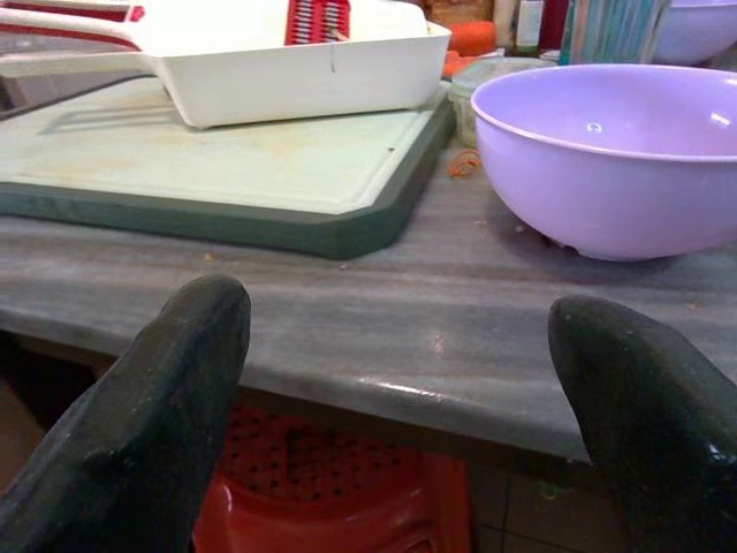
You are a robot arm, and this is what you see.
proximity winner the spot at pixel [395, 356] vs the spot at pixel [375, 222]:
The spot at pixel [395, 356]
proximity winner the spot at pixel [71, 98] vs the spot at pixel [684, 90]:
The spot at pixel [684, 90]
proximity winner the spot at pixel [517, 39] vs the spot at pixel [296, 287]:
The spot at pixel [296, 287]
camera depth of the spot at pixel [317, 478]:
441 millimeters
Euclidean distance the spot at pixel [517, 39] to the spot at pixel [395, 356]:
573 millimeters
